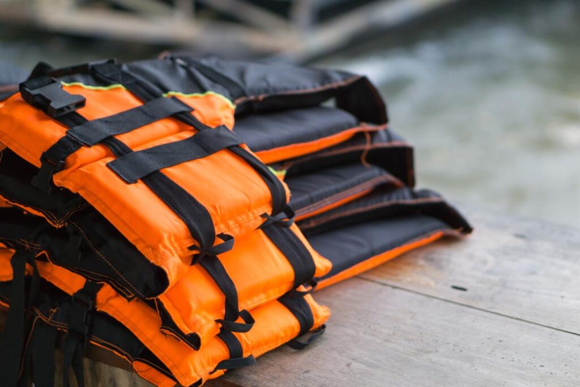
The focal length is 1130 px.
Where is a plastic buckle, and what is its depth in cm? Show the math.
Pixel: (51, 98)
Endpoints: (20, 92), (83, 105)
Span in the image = sqrt((83 - 20)**2 + (105 - 92)**2) = 64 px
True span ~ 6.9 cm
Distance from the camera = focal length * true span / span in the image = 1130 * 6.9 / 64 = 121.8 cm
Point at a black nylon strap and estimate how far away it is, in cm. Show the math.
Pixel: (189, 119)
Endpoints: (98, 65), (285, 194)
Span in the image = sqrt((285 - 98)**2 + (194 - 65)**2) = 227 px
True span ~ 25.8 cm
Distance from the camera = focal length * true span / span in the image = 1130 * 25.8 / 227 = 128.4 cm
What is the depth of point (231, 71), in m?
1.40
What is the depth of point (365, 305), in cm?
131.5
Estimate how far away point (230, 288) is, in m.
1.15
